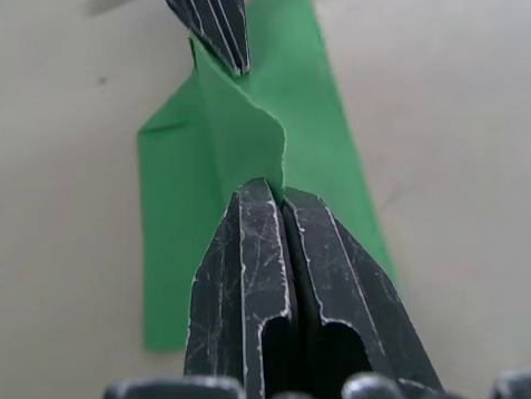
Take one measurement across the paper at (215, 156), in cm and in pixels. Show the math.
Actual span ≈ 7.1 cm
Edge pixels: (142, 179), (344, 118)
Apparent span = sqrt((344 - 142)^2 + (179 - 118)^2) = 211 px
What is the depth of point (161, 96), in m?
0.172
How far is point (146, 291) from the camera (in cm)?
13.2
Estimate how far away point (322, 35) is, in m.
0.163
